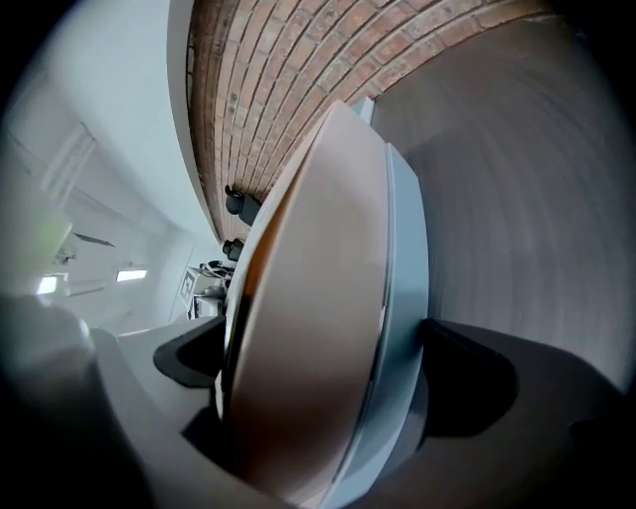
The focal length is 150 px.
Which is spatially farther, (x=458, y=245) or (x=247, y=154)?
(x=247, y=154)

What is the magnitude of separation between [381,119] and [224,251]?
3.137 m

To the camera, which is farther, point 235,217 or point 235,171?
point 235,217

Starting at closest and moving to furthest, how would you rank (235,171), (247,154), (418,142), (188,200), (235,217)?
1. (418,142)
2. (247,154)
3. (235,171)
4. (188,200)
5. (235,217)

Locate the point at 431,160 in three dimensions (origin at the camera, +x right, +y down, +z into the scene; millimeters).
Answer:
(134, -106, 139)

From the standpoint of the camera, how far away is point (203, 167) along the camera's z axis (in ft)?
2.932

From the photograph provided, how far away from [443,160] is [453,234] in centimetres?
9.3

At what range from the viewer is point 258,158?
732 millimetres

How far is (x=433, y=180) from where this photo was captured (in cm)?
13.2

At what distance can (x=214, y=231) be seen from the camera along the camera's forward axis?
2.521m

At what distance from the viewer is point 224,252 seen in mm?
2665

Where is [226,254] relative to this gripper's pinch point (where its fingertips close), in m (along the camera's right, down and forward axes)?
(-1.799, 0.036, 2.559)

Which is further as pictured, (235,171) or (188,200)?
(188,200)

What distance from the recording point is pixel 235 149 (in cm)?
69.3

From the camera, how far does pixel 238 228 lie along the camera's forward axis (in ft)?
7.251

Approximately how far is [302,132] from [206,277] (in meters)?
0.631

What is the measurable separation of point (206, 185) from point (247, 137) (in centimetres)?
88.4

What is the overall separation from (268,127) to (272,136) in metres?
0.047

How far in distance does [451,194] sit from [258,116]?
735mm

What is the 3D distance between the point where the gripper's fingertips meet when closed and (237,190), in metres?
1.330

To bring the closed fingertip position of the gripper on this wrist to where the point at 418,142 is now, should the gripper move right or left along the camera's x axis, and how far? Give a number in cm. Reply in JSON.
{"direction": "right", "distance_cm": 14.8}

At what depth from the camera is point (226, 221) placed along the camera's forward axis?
2036 mm

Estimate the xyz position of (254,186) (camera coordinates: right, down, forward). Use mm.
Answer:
(-467, -461, 1007)

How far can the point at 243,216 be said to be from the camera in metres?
1.228

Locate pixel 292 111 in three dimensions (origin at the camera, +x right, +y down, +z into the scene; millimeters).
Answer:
(-100, -523, 450)

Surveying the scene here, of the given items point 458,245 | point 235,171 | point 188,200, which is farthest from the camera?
point 188,200
